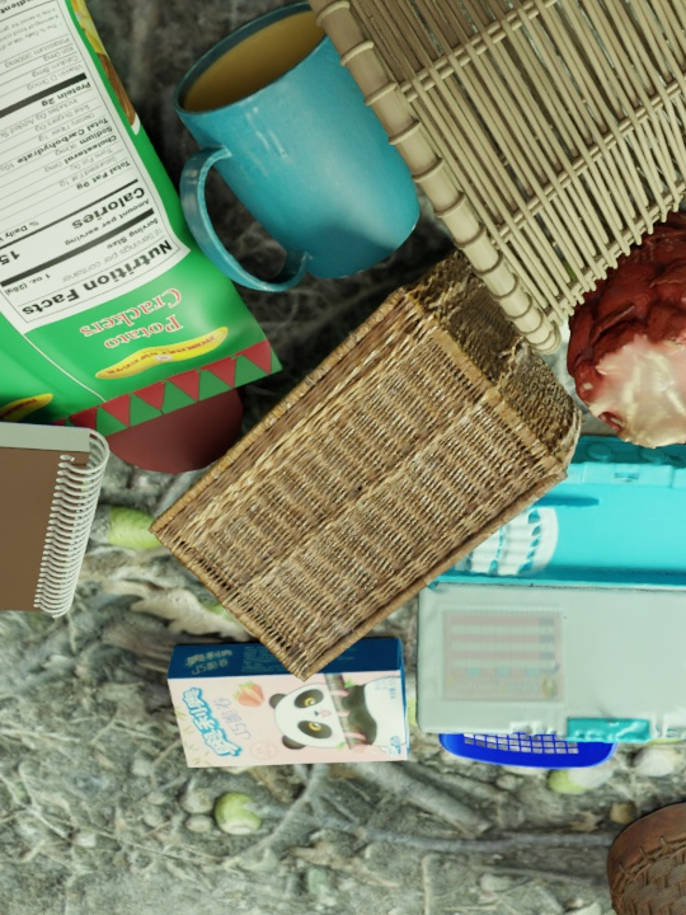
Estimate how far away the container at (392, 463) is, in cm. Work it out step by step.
Endpoints: (210, 590), (527, 342)
Physical span ~ 20.4 cm
Span in pixels = sqrt((527 - 210)**2 + (590 - 342)**2) = 402 px
Focal length ~ 1170 px
Depth = focal length * physical span / span in pixels = 1170 * 20.4 / 402 = 59.4 cm
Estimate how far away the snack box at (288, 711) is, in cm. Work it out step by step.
Endpoints: (172, 705), (407, 697)
Physical span ~ 15.7 cm
Span in pixels = sqrt((407 - 172)**2 + (705 - 697)**2) = 235 px
Depth = focal length * physical span / span in pixels = 1170 * 15.7 / 235 = 78.2 cm
